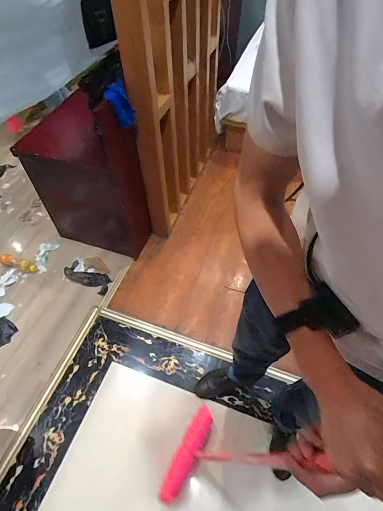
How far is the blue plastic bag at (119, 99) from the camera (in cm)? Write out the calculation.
Edge pixels: (111, 83), (128, 127)
True span ≈ 17.5 cm
Span in pixels = √((128 − 111)² + (127 − 83)²) = 47 px
Focal length ≈ 300 px
Distance = focal length × true span / span in pixels = 300 × 17.5 / 47 = 111.7 cm
